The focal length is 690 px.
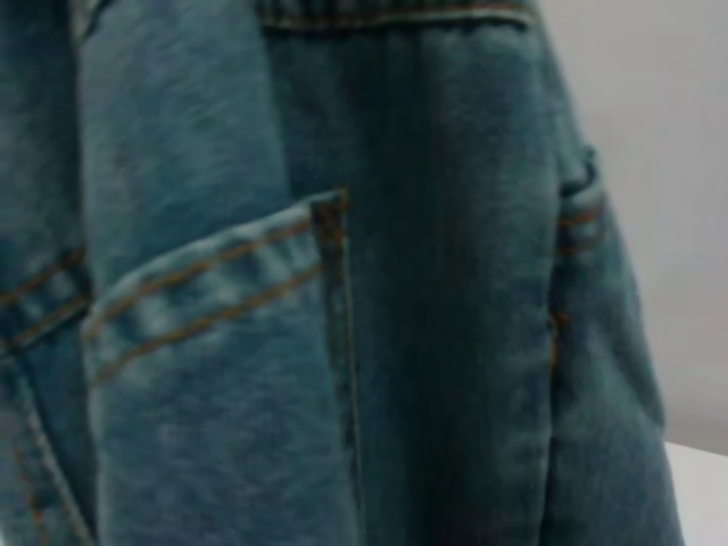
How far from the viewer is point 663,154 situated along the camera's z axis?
299 mm

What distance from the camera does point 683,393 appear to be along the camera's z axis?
344mm

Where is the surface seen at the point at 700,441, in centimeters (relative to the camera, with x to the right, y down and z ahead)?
(16.5, 8.4, 35.1)

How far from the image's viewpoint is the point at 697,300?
320 mm

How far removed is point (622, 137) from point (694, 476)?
16.3 centimetres

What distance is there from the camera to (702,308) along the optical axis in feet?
1.05

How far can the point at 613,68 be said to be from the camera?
29.3 centimetres

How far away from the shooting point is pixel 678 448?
35.4 cm

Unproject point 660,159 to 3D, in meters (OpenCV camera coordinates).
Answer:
(0.125, -0.050, 0.301)

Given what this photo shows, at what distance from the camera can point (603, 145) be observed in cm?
31.0

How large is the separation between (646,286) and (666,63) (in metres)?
0.10

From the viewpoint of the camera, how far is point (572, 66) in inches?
11.86

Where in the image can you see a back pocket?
(217, 342)

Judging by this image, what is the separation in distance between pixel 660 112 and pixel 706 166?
3.0cm

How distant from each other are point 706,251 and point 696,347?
0.05 meters
